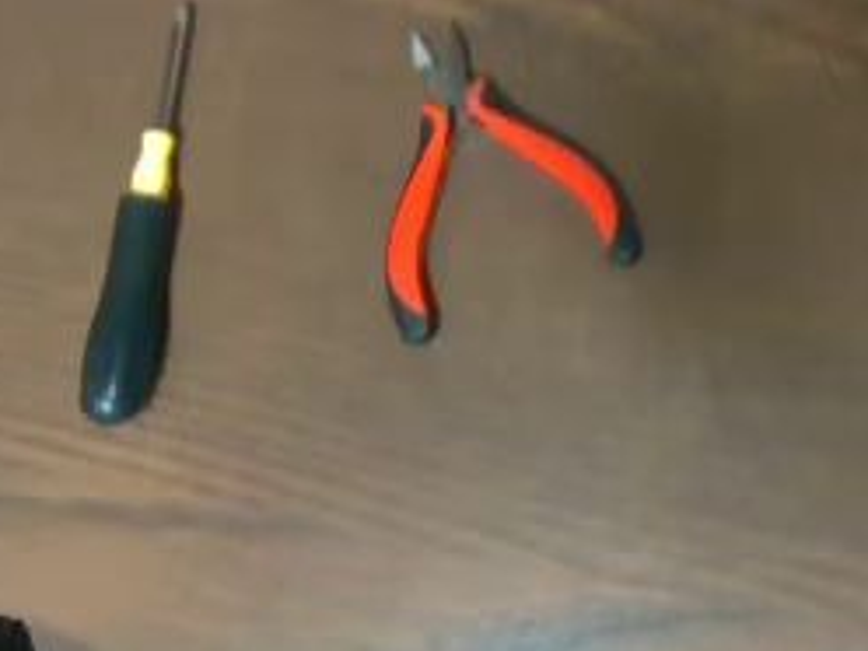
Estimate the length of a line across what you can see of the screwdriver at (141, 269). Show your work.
True size ≈ 15.1 cm
Endpoints: (111, 421), (194, 5)
Apparent size = sqrt((194 - 111)^2 + (421 - 5)^2) = 424 px
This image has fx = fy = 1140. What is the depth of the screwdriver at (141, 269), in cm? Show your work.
Depth = focal length * true size / apparent size = 1140 * 15.1 / 424 = 40.6 cm
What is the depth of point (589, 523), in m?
0.362
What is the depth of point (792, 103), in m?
0.386
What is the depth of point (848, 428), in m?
0.362
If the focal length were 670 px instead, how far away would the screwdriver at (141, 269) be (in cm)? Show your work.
Depth = focal length * true size / apparent size = 670 * 15.1 / 424 = 23.9 cm
